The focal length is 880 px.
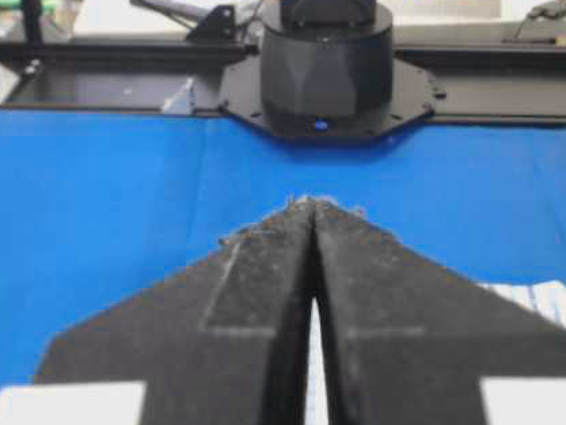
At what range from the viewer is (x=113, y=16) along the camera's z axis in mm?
1064

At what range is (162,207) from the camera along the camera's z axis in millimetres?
684

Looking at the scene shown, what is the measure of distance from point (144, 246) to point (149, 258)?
16mm

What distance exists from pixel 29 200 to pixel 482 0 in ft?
2.218

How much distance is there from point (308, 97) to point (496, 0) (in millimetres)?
458

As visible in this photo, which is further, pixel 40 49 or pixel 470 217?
pixel 40 49

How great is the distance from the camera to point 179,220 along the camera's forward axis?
66.8cm

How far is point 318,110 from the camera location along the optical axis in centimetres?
78.2

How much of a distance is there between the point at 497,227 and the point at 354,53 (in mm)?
201

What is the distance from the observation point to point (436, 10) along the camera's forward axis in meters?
1.117

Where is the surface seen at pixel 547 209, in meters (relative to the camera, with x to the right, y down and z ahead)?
(0.207, -0.002, 0.685)

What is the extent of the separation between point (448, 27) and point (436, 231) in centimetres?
51.3

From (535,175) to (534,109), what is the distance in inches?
5.06

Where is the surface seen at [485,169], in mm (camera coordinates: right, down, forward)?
(170, -37, 738)

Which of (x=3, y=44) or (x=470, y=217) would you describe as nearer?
(x=470, y=217)

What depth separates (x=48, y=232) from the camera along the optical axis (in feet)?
2.146

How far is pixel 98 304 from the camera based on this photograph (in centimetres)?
58.7

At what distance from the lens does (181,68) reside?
0.908 metres

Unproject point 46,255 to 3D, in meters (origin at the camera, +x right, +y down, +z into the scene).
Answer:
(-0.167, 0.031, 0.630)

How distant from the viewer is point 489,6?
44.22 inches
